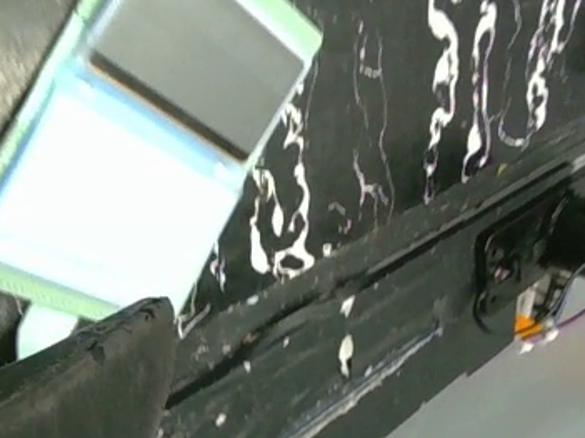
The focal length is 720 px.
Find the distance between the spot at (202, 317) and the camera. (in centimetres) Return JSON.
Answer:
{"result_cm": 35.2}
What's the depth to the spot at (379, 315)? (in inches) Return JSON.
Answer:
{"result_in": 17.7}
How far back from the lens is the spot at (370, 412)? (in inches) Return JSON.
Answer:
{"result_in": 18.2}
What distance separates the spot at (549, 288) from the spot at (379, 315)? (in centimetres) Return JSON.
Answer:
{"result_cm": 21.6}
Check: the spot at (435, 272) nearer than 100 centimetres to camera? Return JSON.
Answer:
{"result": true}
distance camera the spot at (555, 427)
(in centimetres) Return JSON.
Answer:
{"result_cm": 68.5}
